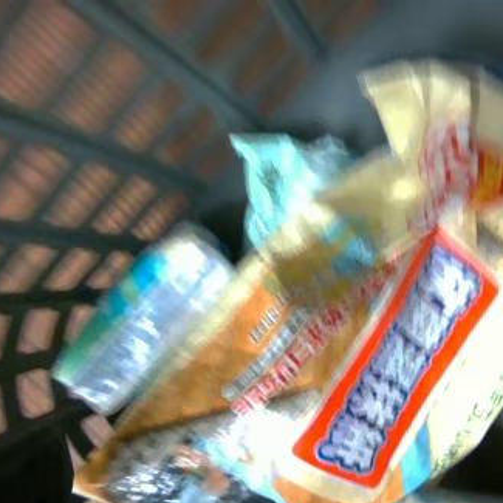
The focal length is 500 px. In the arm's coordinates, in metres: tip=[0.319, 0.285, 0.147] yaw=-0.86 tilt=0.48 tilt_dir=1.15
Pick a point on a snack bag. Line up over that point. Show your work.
Snack bag: at (349, 364)
Where the gripper would land: (356, 374)
Error right in the picture ~ -0.002 m
Error up in the picture ~ 0.003 m
Picture right, in the arm's axes = (cos(yaw), sin(yaw)) = (cos(-0.86), sin(-0.86)) = (0.652, -0.758)
Picture up, in the arm's axes = (-sin(yaw), cos(yaw)) = (0.758, 0.652)
Move = error right * picture right + error up * picture up = -0.002 * (0.652, -0.758) + 0.003 * (0.758, 0.652) = (0.001, 0.003) m
Goal = tip + move = (0.319, 0.285) + (0.001, 0.003) = (0.320, 0.288) m
Length of the move = sqrt(0.001**2 + 0.003**2) = 0.003 m
Lined up before the move (within 0.02 m)? 0.003 < 0.02, so yes
